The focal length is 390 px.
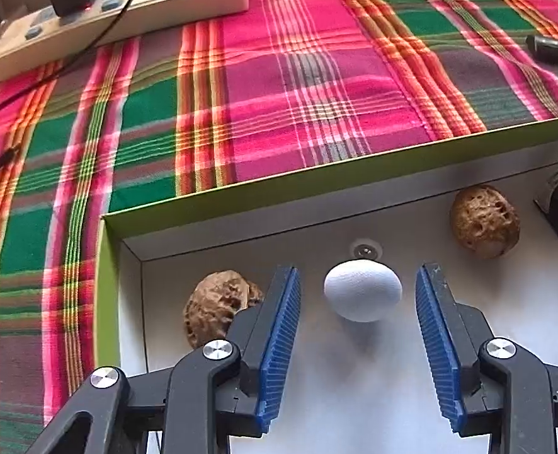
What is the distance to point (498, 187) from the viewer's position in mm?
153

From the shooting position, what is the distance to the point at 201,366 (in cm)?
8.1

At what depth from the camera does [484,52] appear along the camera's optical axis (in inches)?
8.23

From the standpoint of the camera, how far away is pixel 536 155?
145 millimetres

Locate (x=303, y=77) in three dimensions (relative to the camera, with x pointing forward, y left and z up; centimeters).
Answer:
(20.7, -1.2, 8.4)

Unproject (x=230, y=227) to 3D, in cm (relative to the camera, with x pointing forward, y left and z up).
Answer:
(14.9, 1.9, 0.0)

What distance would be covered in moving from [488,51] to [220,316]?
228 mm

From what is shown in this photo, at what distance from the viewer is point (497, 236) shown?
0.399ft

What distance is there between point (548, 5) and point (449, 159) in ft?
0.86

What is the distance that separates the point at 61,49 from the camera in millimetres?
262

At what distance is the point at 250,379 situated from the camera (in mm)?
79

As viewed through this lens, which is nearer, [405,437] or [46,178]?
[405,437]

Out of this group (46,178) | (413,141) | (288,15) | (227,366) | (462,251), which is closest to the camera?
(227,366)

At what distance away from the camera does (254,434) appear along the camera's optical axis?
7.4 cm

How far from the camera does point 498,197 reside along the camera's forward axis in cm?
12.6

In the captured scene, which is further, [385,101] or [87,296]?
[385,101]

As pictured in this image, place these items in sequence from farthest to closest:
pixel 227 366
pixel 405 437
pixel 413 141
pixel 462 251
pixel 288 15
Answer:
pixel 288 15
pixel 413 141
pixel 462 251
pixel 405 437
pixel 227 366

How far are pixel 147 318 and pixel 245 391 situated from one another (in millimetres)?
81

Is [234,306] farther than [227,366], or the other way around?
[234,306]

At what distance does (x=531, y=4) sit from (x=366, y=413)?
13.52 inches

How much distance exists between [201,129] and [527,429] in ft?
0.62

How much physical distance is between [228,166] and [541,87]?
191 mm

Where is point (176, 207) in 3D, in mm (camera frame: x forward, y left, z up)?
(135, 37, 6)
